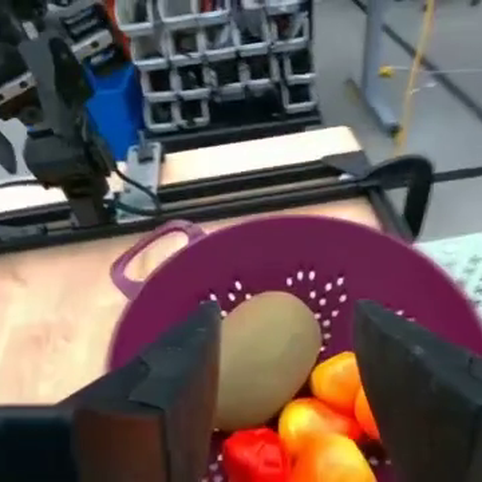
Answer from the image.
Operator: Does the brown-green fruit near (261,351) lie closer than 4 centimeters to the tips of the claw?
Robot: no
